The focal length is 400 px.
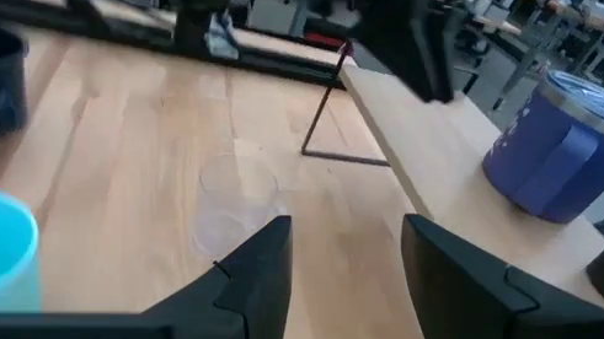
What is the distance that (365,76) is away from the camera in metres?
0.482

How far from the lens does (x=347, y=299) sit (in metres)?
0.403

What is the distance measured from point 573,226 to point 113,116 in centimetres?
52.3

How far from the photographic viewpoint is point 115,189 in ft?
1.354

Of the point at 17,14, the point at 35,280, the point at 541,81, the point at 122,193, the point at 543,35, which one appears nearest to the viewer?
the point at 35,280

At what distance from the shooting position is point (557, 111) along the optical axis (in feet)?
1.090

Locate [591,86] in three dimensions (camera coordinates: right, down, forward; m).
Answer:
(0.280, -0.080, 0.375)

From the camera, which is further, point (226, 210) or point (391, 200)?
point (391, 200)

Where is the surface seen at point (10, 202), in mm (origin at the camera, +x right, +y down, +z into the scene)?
(-190, 21, 260)

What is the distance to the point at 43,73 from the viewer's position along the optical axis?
522 mm

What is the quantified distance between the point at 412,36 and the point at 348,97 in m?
0.495

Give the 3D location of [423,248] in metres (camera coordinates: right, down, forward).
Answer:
(0.027, 0.018, 0.088)

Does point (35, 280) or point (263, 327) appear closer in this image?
point (263, 327)

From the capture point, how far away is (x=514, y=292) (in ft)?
0.206

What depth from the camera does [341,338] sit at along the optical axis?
14.44 inches

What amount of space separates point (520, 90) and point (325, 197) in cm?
390.6

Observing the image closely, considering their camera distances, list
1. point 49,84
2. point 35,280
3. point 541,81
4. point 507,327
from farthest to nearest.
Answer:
point 49,84 > point 541,81 > point 35,280 > point 507,327

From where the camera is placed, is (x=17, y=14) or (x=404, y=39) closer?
(x=404, y=39)

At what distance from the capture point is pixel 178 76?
0.627m

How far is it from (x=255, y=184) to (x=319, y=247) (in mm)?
104

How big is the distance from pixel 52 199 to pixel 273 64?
456 mm

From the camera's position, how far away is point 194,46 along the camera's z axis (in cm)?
67.1

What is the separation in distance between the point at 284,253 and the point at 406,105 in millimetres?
401
